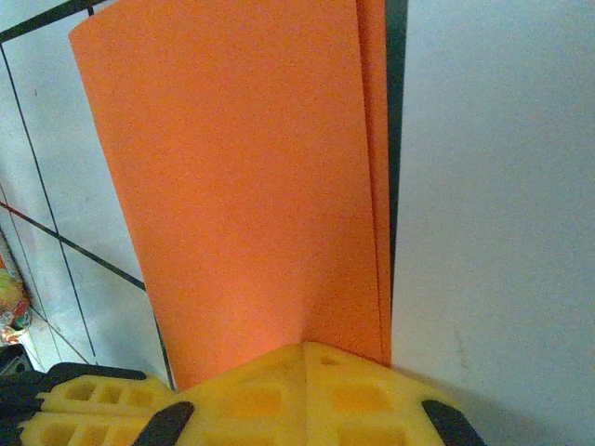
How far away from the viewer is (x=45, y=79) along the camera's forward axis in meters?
0.148

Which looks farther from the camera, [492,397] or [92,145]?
[92,145]

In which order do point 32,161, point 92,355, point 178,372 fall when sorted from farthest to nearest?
point 92,355, point 32,161, point 178,372

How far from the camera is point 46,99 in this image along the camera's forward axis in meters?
0.154

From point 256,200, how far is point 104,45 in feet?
0.227

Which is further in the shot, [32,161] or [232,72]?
[32,161]

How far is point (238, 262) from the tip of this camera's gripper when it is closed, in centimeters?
3.1

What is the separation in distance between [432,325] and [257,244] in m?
0.044

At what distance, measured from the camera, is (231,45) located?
76 mm

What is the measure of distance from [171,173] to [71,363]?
0.370 feet

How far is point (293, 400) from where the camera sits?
2.52 inches

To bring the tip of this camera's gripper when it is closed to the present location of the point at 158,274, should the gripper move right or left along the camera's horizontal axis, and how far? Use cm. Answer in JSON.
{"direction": "left", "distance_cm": 5.2}

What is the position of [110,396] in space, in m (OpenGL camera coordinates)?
(-0.078, -0.071, -0.152)

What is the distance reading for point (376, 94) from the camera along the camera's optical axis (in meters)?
0.060

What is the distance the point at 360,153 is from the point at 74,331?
263 millimetres

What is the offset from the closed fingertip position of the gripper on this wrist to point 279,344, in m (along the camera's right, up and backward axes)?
(-0.007, 0.003, -0.006)

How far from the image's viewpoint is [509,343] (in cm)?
5.9

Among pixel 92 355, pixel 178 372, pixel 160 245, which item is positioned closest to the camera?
pixel 160 245

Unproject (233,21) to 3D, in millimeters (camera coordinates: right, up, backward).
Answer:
(-13, 41, -73)

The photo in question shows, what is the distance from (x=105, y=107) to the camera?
11.9cm

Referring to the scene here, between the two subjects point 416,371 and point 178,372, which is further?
point 178,372

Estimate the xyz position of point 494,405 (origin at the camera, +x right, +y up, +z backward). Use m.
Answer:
(0.035, -0.031, -0.064)

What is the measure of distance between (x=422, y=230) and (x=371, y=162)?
15 mm

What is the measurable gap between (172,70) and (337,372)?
80 mm

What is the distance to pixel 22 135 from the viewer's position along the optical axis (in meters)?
0.191

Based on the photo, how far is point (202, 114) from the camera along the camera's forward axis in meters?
0.089

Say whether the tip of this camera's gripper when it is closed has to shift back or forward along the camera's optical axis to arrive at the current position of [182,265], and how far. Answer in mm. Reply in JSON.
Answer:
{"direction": "forward", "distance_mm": 26}
